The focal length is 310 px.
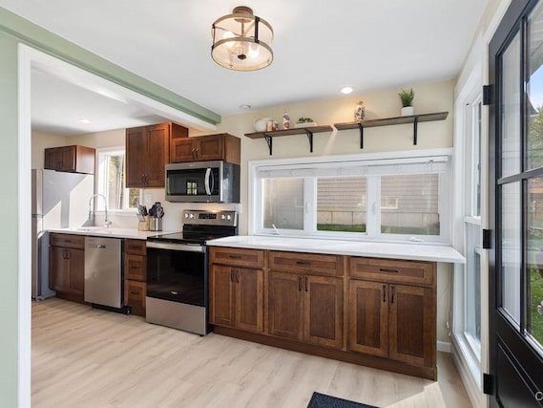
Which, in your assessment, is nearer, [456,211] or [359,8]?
[359,8]

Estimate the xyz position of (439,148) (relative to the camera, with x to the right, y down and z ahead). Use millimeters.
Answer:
(1493, -492, 2737)

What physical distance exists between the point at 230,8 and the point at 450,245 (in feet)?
8.34

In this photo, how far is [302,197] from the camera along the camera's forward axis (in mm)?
3390

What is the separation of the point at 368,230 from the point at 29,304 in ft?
9.04

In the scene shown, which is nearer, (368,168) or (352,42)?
(352,42)

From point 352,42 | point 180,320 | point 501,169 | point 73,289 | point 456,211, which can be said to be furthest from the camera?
point 73,289

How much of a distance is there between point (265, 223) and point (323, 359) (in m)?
1.57

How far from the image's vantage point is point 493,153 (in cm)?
158

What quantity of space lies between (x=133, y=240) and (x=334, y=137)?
2.51 m

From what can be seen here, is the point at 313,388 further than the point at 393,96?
No

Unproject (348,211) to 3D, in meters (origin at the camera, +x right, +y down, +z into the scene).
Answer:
(0.80, 0.08, 3.17)

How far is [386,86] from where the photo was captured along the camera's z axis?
9.35ft

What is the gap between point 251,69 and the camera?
1.86 m

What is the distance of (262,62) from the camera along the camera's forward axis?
1.83 meters

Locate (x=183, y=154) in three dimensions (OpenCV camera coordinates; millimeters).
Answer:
(-1049, -591, 3626)

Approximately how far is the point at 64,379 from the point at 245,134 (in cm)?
269

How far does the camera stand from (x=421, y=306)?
88.7 inches

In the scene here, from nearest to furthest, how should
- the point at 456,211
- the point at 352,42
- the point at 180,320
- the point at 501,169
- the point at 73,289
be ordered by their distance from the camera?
the point at 501,169, the point at 352,42, the point at 456,211, the point at 180,320, the point at 73,289

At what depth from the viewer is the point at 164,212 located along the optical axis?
411 centimetres

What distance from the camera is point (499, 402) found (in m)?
1.46

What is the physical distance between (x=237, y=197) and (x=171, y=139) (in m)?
1.09

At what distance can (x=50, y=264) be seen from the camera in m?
4.07
